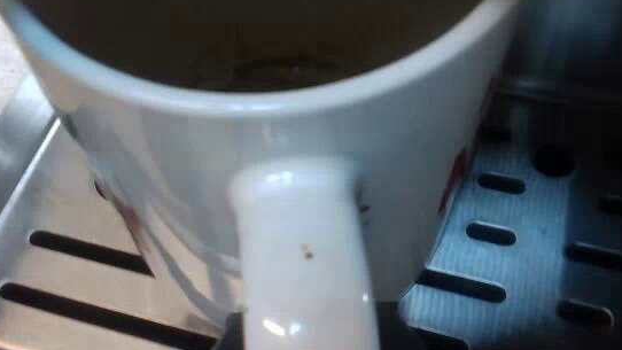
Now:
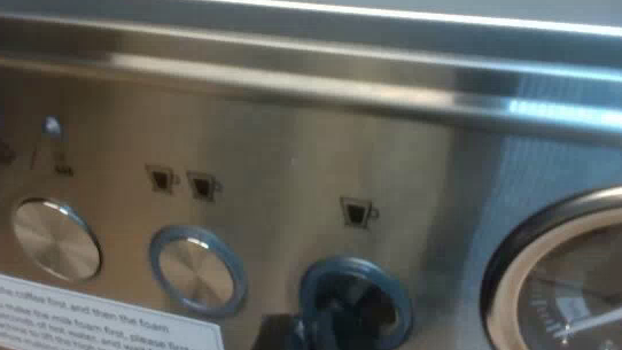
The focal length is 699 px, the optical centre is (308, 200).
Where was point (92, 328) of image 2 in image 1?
out of view
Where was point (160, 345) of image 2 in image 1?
out of view
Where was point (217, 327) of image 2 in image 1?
out of view
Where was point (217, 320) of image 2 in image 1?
out of view
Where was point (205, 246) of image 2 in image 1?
out of view
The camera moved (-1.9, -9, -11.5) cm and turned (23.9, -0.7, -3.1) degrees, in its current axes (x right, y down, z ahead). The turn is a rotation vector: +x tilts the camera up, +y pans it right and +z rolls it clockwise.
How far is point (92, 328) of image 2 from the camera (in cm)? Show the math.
Same point in image 1: out of view, so can't triangulate
Estimated depth ≈ 15.1 cm
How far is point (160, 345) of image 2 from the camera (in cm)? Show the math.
Same point in image 1: out of view, so can't triangulate
Estimated depth ≈ 14.6 cm
